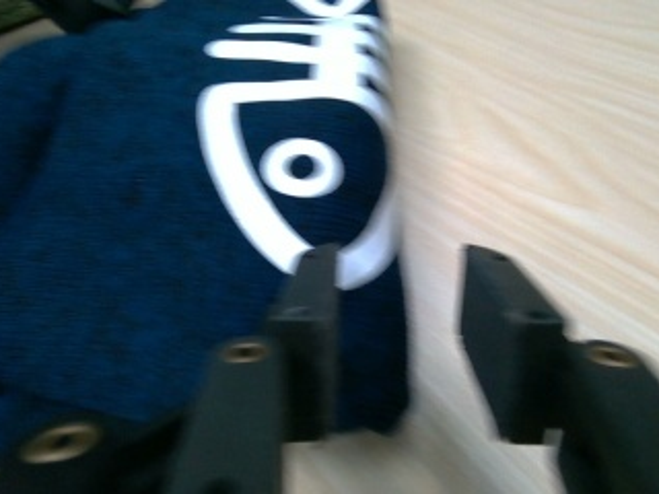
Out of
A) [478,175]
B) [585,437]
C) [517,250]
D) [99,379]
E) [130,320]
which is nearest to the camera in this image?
[585,437]

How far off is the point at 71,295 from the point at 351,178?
88mm

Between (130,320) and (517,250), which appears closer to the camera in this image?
(130,320)

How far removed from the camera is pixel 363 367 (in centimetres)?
9.3

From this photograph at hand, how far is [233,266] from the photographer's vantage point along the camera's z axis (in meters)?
0.125

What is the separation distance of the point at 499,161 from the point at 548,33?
0.098 m

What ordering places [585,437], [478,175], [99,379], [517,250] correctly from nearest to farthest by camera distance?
1. [585,437]
2. [99,379]
3. [517,250]
4. [478,175]

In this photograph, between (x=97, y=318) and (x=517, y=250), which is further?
(x=517, y=250)

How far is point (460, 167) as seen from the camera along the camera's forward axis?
0.178 m

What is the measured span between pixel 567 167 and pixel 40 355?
0.183 metres

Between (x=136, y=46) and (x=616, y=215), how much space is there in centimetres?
19.0

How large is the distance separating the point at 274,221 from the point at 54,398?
6.7 centimetres

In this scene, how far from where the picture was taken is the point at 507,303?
7.3cm

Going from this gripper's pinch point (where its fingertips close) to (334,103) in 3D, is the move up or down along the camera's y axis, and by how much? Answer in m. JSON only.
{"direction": "up", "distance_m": 0.055}

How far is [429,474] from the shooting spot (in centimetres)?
11.7

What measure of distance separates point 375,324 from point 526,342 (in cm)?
3.8

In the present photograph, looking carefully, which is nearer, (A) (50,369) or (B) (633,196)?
(A) (50,369)

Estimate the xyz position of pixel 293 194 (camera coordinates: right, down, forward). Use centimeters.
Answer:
(-1.0, -1.5, 13.1)

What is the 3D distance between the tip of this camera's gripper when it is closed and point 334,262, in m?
0.028

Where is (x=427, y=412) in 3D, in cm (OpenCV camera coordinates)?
(2.8, 4.8, 12.6)

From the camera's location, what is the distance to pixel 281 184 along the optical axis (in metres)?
0.133

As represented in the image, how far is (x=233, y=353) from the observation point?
6.9 cm

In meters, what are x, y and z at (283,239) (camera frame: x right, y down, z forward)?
(-0.012, -0.002, 0.120)

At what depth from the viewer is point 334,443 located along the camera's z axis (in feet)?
0.411

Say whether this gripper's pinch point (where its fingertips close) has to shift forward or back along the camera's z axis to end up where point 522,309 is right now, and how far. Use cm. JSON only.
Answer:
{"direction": "back", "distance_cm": 4.1}

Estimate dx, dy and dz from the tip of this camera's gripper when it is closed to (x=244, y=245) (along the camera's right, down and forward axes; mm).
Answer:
(-39, -9, 17)

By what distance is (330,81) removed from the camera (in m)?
0.151
